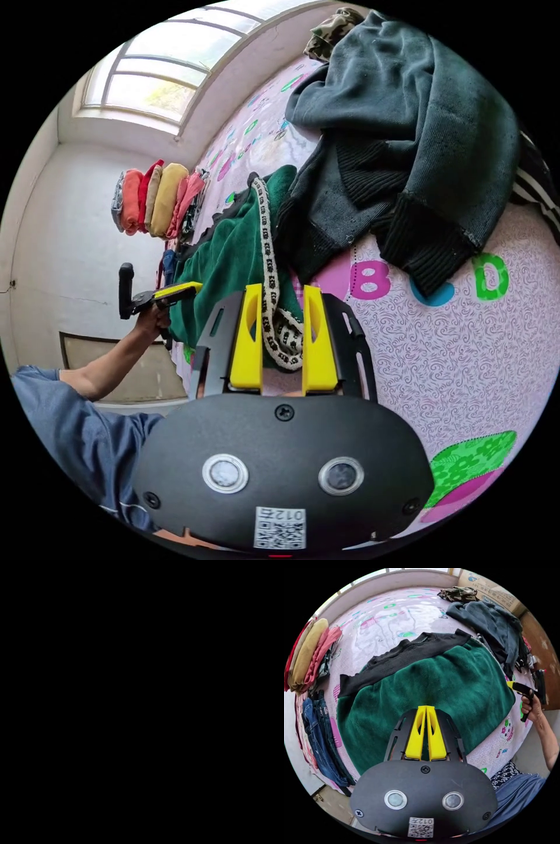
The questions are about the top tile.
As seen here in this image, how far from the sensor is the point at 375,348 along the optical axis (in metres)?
0.161

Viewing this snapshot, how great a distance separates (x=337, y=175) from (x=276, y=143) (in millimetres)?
303

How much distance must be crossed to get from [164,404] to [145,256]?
7.629 ft

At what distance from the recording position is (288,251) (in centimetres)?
24.9

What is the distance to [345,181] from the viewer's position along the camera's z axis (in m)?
0.196

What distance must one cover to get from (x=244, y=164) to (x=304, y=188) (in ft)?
1.449

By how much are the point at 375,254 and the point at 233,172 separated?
671 mm

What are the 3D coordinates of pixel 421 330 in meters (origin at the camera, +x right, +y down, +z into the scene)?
(0.146, 0.046, 0.129)

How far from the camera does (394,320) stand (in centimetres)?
15.2

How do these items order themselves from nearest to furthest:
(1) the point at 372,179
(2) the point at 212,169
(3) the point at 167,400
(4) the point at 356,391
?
(4) the point at 356,391, (1) the point at 372,179, (2) the point at 212,169, (3) the point at 167,400

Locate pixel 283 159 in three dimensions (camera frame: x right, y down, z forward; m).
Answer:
(0.004, -0.315, 0.337)

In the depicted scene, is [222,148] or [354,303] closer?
[354,303]

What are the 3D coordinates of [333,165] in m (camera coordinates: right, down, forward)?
(0.088, -0.203, 0.224)

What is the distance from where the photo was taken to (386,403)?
135 mm

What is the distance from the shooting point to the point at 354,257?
19.6 centimetres

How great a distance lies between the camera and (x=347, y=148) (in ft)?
0.634

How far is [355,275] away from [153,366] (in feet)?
9.416

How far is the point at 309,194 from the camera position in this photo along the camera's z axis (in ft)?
0.782

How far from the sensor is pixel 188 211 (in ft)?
2.659

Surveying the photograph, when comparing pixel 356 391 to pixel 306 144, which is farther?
pixel 306 144

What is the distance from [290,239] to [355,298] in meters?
0.127

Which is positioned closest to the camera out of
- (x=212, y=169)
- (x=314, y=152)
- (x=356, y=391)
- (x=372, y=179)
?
(x=356, y=391)

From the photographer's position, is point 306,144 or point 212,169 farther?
point 212,169
